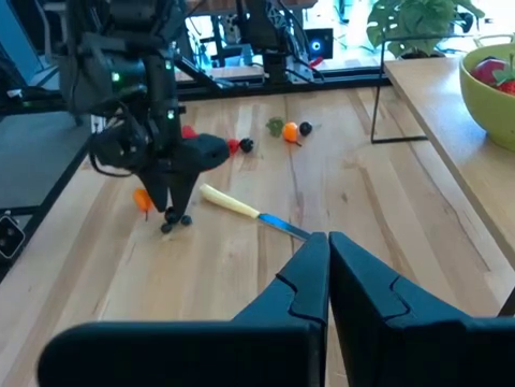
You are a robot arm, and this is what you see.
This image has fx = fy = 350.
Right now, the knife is 0.426m from the gripper tips.
